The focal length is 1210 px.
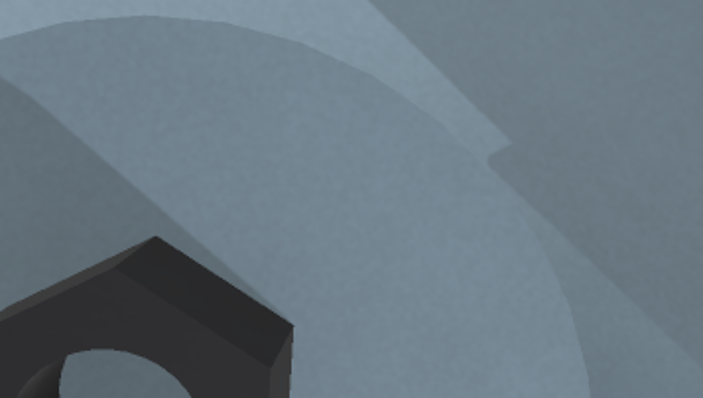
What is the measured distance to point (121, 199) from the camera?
0.371 ft

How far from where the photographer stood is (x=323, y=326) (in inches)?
4.46

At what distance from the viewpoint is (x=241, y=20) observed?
109mm

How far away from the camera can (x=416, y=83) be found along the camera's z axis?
0.354ft

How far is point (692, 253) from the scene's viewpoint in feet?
0.337

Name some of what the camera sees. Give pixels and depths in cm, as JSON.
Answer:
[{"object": "plate", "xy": [316, 101], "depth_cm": 11.0}]

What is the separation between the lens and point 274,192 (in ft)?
0.367
